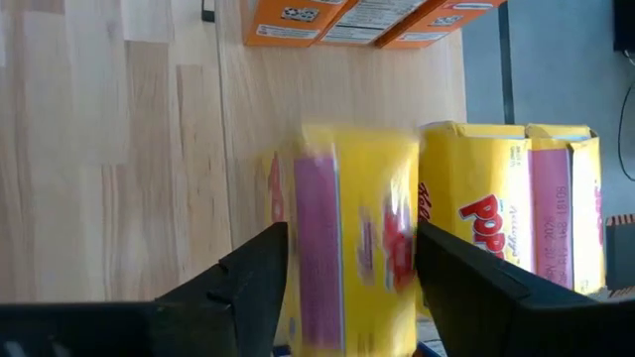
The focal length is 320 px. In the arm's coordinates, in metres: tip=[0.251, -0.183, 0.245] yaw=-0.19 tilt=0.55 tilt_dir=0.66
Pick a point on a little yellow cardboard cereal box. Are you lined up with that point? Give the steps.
Little yellow cardboard cereal box: pixel (352, 238)
Spot straight below the gripper: (355, 233)
Offset right in the picture ≈ -0.008 m
Offset up in the picture ≈ 0.000 m
Picture right, in the arm's axes = (cos(yaw), sin(yaw)) = (cos(-0.19), sin(-0.19)) = (0.982, -0.189)
Picture up, in the arm's axes = (-sin(yaw), cos(yaw)) = (0.189, 0.982)
Move = offset right × picture right + offset up × picture up = -0.008 × (0.982, -0.189) + 0.000 × (0.189, 0.982) = (-0.008, 0.002) m
Goal = tip + move = (0.251, -0.183) + (-0.008, 0.002) = (0.243, -0.181) m
Length of the move = √((-0.008)² + 0.002²) = 0.008 m
Lined up (within 0.02 m)? 0.008 < 0.02, so yes
